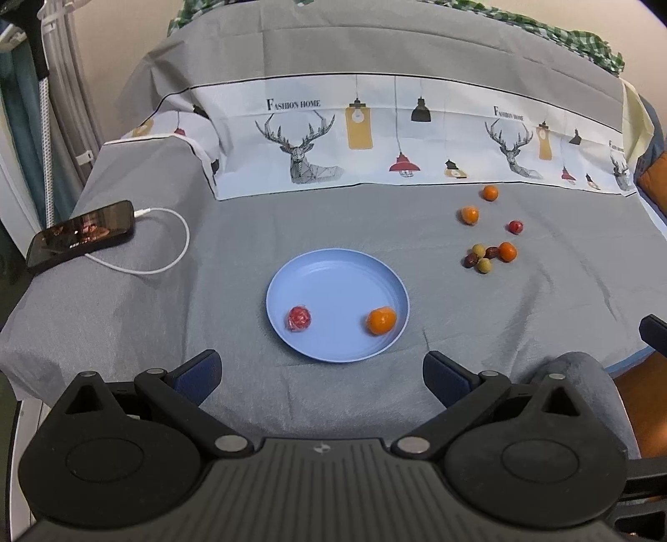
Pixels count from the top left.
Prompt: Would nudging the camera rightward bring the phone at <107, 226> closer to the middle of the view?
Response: No.

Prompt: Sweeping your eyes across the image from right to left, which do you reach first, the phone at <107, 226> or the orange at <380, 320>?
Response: The orange.

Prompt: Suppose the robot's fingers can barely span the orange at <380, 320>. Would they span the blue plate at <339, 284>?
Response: No.

